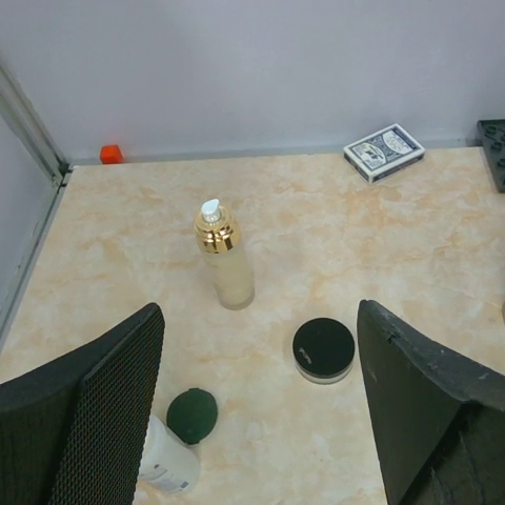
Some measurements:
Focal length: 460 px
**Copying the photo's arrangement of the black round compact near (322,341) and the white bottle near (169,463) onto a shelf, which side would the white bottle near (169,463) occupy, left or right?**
left

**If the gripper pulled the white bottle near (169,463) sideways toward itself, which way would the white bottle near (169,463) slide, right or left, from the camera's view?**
right

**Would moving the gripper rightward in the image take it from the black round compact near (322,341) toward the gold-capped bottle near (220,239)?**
no

